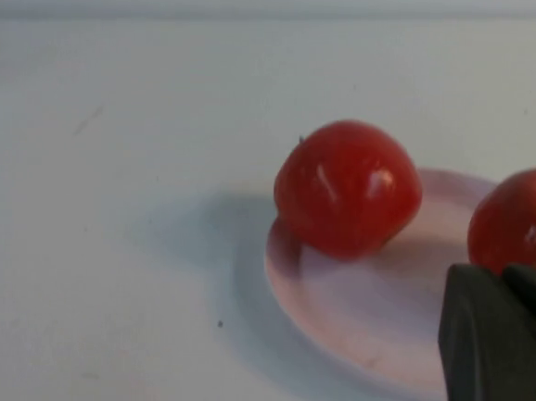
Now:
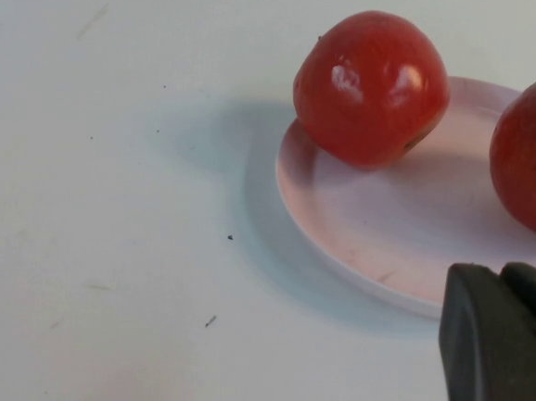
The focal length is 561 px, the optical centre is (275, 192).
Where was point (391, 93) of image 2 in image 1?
[366, 194]
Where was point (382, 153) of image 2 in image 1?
[363, 246]
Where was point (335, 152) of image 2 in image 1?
[319, 246]
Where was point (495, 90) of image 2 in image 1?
[469, 182]
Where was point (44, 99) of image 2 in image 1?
[38, 195]
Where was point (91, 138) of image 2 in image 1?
[83, 233]
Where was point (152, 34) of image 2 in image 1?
[145, 130]
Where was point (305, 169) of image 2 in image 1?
[291, 261]
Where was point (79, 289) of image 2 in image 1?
[67, 390]
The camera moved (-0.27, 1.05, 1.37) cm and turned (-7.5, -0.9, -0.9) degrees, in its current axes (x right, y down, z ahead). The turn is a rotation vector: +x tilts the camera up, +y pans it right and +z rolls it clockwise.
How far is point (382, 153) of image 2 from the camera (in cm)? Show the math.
Same point in image 1: (363, 246)
Lens distortion: small
Without the rotation = (363, 246) rotated by (7.5, 0.9, 0.9) degrees = (371, 174)
Disparity in y = 174 - 153 = 21 px
Pixels from centre = 174 - 192 = -18 px
Depth = (focal length * move down - pixels from centre * move ahead) / disparity = (561 * 1.05 - (-18) * 1.37) / 21 = (589.05 - (-24.66)) / 21 = 613.71 / 21 = 29.2 cm
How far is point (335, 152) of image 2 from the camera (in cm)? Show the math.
Same point in image 1: (319, 246)
Lens distortion: small
Without the rotation = (319, 246) rotated by (7.5, 0.9, 0.9) degrees = (327, 173)
Disparity in y = 173 - 152 = 21 px
Pixels from centre = 173 - 192 = -19 px
Depth = (focal length * move down - pixels from centre * move ahead) / disparity = (561 * 1.05 - (-19) * 1.37) / 21 = (589.05 - (-26.03)) / 21 = 615.08 / 21 = 29.3 cm
